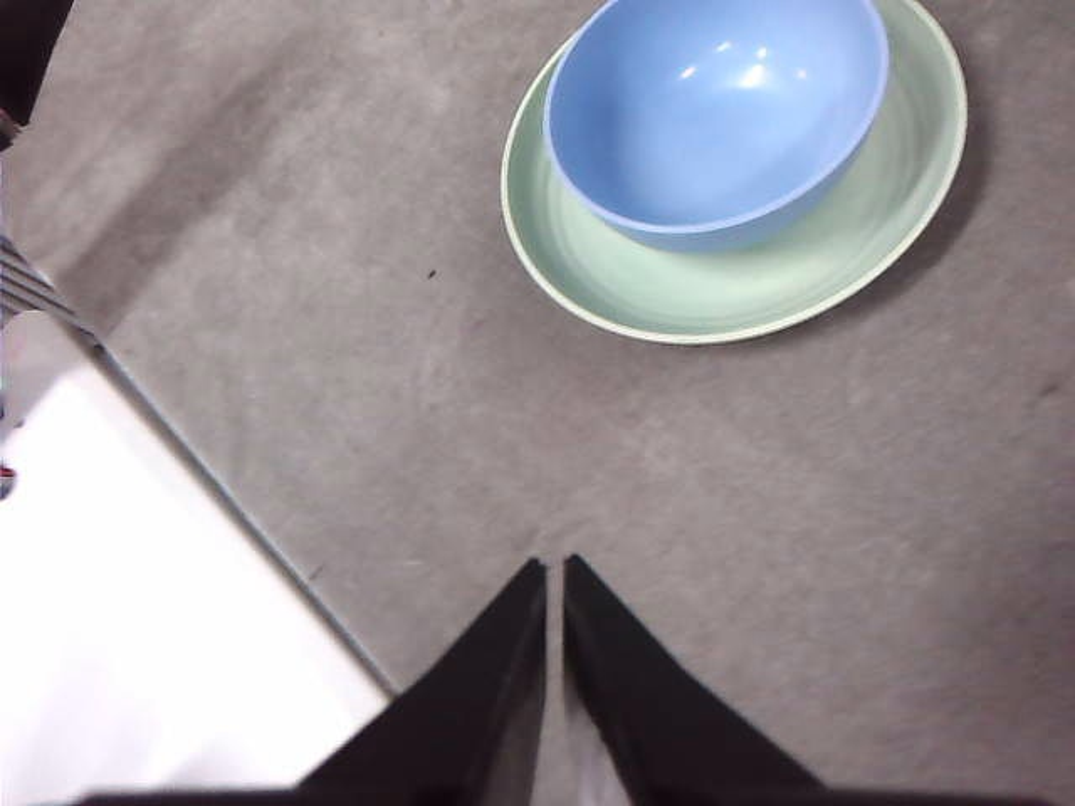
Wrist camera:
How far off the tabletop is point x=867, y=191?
1.8 cm
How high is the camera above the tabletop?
30.7 cm
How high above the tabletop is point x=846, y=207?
1.8 cm
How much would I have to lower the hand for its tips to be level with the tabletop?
18.7 cm
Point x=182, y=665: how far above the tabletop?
0.0 cm
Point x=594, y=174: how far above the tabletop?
3.2 cm
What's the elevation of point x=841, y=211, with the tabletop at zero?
1.8 cm
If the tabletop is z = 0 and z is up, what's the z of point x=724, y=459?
0.0 cm
